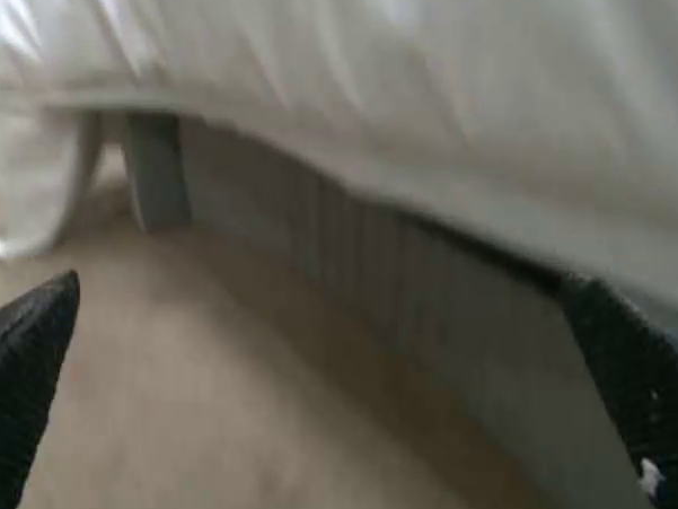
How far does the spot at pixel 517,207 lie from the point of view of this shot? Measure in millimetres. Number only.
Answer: 409
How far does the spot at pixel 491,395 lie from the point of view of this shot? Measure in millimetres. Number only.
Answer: 605
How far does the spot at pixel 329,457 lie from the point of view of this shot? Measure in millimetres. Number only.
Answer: 586
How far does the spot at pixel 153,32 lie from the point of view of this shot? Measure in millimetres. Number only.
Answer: 675
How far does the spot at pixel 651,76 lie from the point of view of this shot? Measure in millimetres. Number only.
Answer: 331
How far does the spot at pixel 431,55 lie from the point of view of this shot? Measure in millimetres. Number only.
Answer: 416
